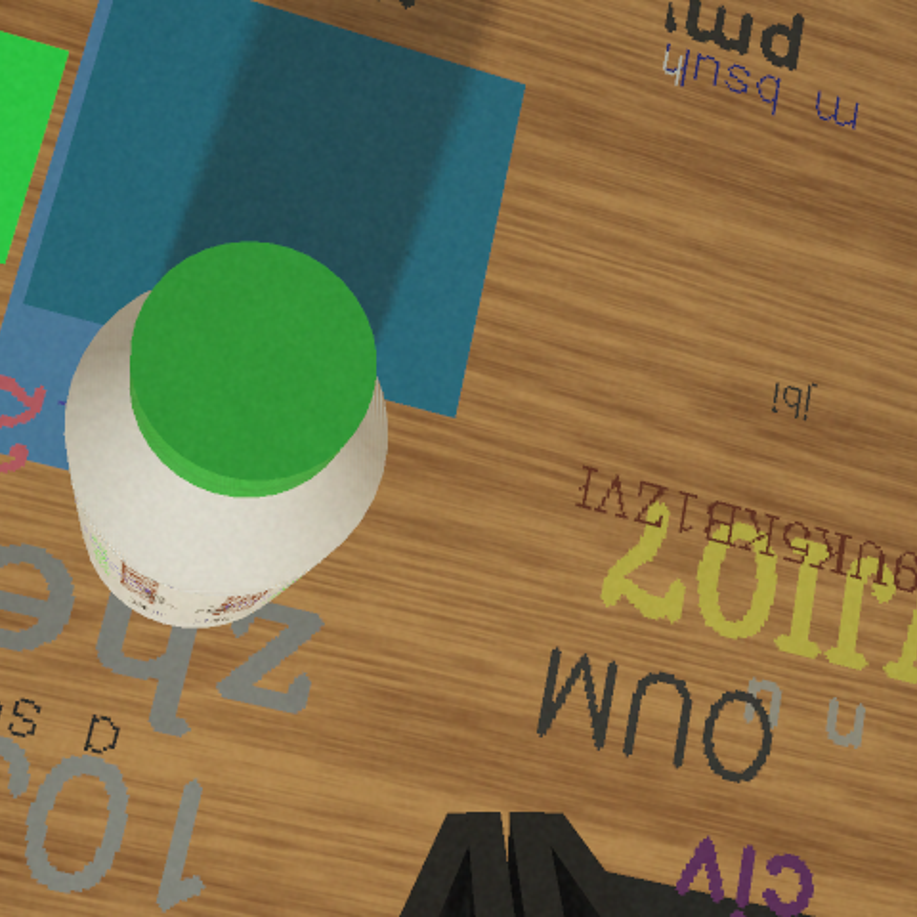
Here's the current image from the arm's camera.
| jaw tips to the bottle at [224, 432] forward along the approach axis | 4.9 centimetres |
| approach-axis distance from the gripper tips to point [186, 377] | 5.1 centimetres |
| point [256, 75] range from camera | 30.6 centimetres |
| Aim at the bottle at [224, 432] image vertical direction | up |
| sideways move to the bottle at [224, 432] | left by 3.0 centimetres |
| point [256, 75] left or right of hand | left |
